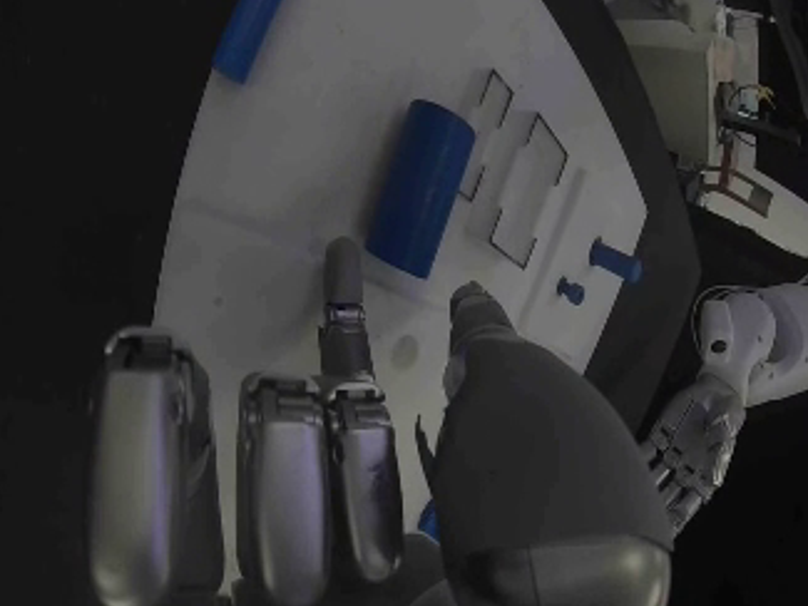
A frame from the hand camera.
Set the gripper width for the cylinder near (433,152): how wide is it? Something like 30 mm.
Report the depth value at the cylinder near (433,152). Depth: 128 mm.
